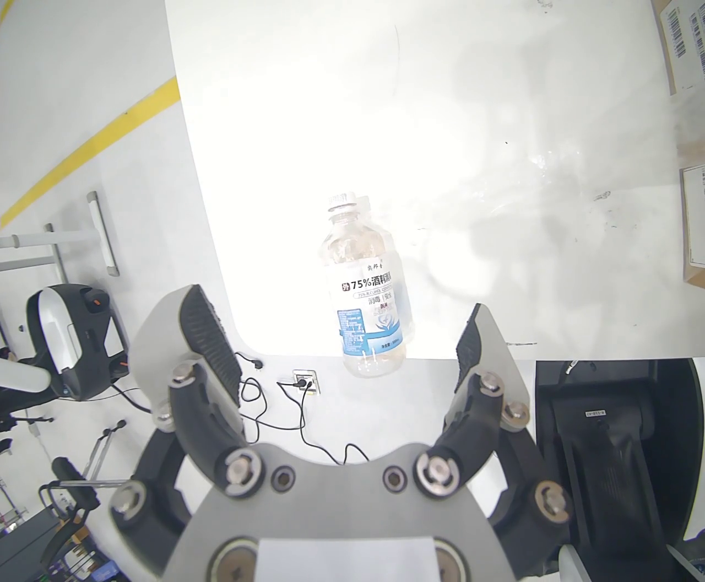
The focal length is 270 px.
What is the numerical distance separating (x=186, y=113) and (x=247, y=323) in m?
0.29

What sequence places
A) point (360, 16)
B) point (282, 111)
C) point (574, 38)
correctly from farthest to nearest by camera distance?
point (282, 111)
point (360, 16)
point (574, 38)

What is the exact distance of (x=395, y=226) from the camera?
0.27 metres

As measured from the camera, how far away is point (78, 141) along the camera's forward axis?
167.4 centimetres

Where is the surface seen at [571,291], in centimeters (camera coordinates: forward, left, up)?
(23.0, -20.7, 0.2)

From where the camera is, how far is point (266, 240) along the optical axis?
337 mm

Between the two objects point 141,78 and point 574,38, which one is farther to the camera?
point 141,78

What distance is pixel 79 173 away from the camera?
5.619ft

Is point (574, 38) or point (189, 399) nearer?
point (189, 399)

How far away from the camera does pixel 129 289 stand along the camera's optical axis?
5.484 ft

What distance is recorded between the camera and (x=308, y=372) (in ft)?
3.85

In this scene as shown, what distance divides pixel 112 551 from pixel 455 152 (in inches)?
205.12

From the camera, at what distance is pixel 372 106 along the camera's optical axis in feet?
0.83

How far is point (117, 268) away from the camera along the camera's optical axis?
167.6 centimetres

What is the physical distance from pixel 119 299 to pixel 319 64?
2.13 m

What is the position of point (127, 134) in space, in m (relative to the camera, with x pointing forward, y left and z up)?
(1.434, 1.245, 0.921)

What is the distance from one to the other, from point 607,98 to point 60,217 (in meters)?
3.03

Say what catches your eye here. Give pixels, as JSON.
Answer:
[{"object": "clear bottle", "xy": [368, 296]}]
